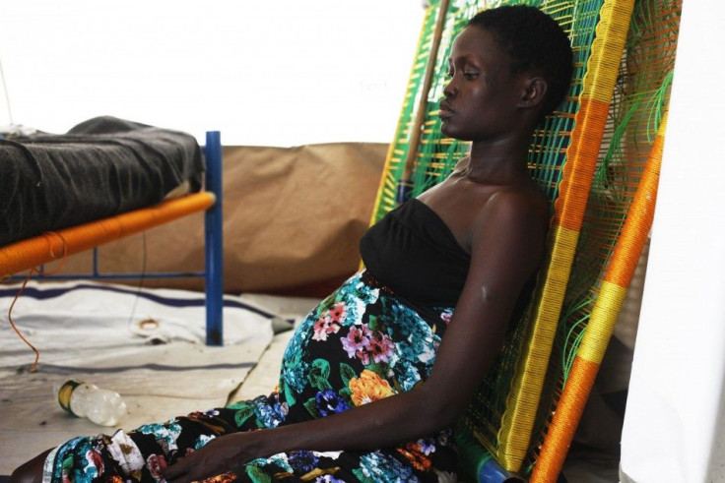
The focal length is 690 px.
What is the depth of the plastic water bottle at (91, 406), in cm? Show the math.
Edges: (56, 392), (125, 414)
Physical size: about 20.4 cm
Size in pixels = sqrt((125 - 56)^2 + (414 - 392)^2) = 72 px
Depth = focal length * physical size / size in pixels = 690 * 20.4 / 72 = 195.5 cm
